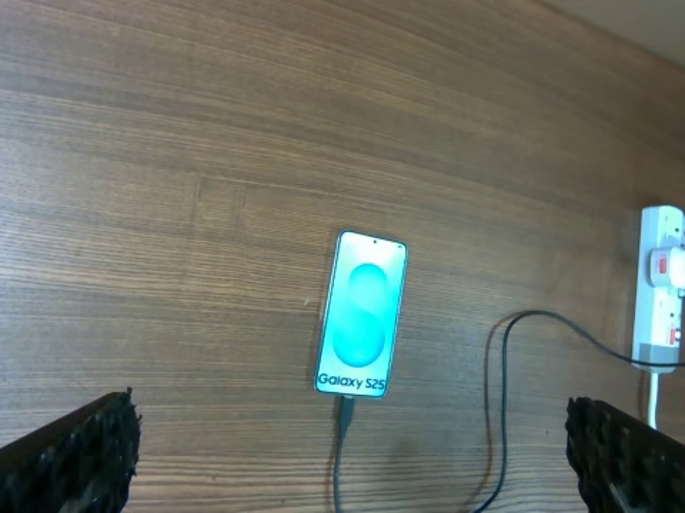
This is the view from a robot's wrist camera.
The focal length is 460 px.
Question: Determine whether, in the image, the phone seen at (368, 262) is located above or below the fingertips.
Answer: above

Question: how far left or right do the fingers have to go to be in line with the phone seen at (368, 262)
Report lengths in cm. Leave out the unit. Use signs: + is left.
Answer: -0.6

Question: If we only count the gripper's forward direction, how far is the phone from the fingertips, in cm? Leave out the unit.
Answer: 30.9

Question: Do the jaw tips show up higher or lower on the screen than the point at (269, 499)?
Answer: higher

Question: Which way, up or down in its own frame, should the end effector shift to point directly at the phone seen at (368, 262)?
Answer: down

